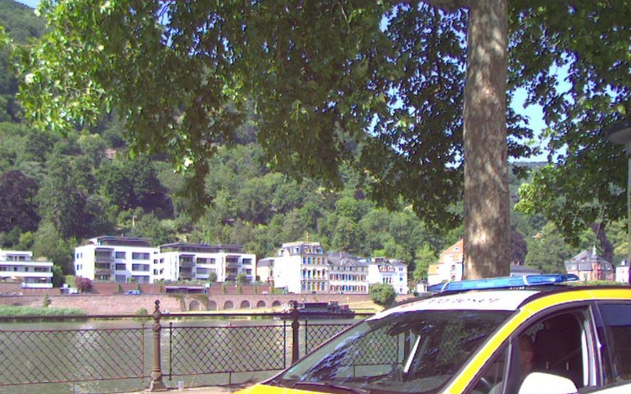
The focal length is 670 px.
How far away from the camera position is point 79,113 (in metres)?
7.88

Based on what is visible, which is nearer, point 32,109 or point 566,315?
point 566,315

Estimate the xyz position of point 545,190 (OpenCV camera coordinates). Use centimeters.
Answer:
(732, -14, 2264)

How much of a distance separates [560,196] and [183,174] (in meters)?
15.0

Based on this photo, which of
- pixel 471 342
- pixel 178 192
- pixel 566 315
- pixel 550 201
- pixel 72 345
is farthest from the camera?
pixel 550 201

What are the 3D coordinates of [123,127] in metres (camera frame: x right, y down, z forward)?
(-2.67, -0.92, 9.33)

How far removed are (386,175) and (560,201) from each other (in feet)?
30.1

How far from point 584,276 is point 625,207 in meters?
8.22

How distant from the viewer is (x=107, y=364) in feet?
30.4

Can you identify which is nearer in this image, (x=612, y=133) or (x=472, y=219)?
(x=472, y=219)

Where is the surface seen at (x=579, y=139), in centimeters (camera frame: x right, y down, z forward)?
(691, -140, 1891)

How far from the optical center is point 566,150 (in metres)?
22.8

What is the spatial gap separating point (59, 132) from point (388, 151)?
10259mm

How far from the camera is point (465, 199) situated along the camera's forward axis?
926cm

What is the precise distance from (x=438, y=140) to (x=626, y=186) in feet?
22.6

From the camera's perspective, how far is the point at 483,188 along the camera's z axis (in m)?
9.17

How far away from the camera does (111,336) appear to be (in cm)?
948

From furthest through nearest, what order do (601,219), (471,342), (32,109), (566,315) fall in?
(601,219), (32,109), (471,342), (566,315)

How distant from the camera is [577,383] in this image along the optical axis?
3.67 meters

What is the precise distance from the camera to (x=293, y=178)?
61.9 feet

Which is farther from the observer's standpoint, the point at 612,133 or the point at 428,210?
the point at 428,210

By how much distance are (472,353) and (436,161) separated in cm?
1093

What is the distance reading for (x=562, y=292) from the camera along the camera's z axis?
4314 millimetres
